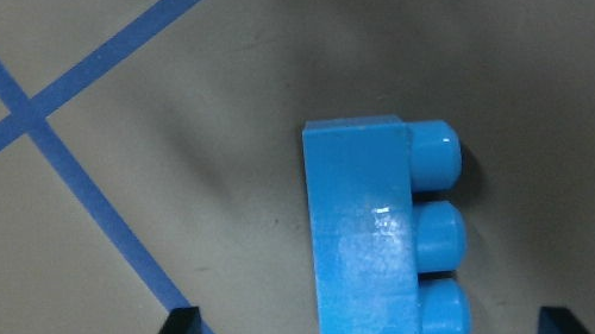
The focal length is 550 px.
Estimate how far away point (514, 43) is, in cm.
22.0
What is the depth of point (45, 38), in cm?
22.2
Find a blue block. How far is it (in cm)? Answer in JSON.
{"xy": [376, 239], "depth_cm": 20.0}
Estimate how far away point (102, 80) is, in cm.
22.4
